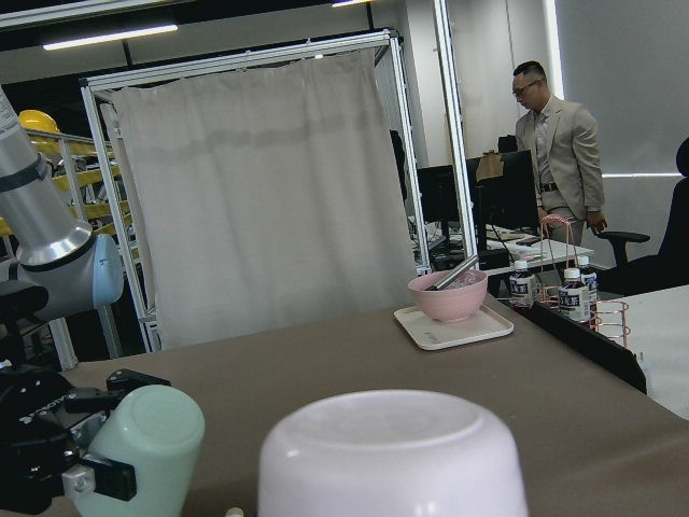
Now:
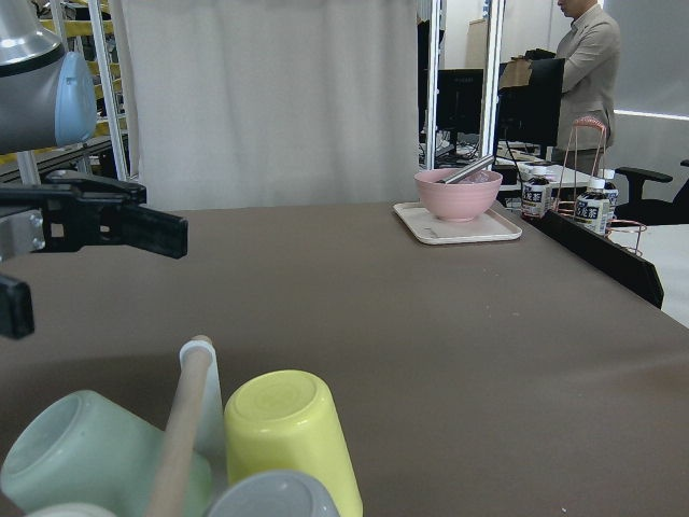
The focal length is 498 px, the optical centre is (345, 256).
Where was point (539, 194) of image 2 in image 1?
[525, 286]
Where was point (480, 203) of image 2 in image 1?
[472, 302]
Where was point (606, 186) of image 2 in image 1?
[583, 272]
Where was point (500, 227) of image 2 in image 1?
[493, 323]
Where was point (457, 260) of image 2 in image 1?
[456, 364]
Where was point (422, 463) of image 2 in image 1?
out of view
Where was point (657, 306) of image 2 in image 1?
[642, 390]
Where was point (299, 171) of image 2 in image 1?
[304, 284]
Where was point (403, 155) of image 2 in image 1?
[398, 256]
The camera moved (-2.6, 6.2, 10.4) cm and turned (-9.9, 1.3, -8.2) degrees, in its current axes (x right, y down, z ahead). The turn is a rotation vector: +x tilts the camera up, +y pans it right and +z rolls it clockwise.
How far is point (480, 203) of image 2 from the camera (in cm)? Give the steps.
Same point in image 1: (472, 302)
Lens distortion: small
With the camera's turn undone = (472, 302) rotated by (9.9, -1.3, 8.2) degrees = (458, 233)
Disparity in y = 233 - 203 = 30 px
Pixels from centre = 233 - 256 = -23 px
Depth = (focal length * move down - pixels from centre * move ahead) / disparity = (498 * 6.2 - (-23) * 10.4) / 30 = (3087.6 - (-239.2)) / 30 = 3326.8 / 30 = 110.9 cm
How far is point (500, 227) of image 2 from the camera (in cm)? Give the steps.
Same point in image 1: (493, 323)
Lens distortion: small
With the camera's turn undone = (493, 323) rotated by (9.9, -1.3, 8.2) degrees = (474, 256)
Disparity in y = 256 - 227 = 29 px
Pixels from centre = 256 - 256 = 0 px
Depth = (focal length * move down - pixels from centre * move ahead) / disparity = (498 * 6.2 - 0 * 10.4) / 29 = (3087.6 - 0) / 29 = 3087.6 / 29 = 106.5 cm
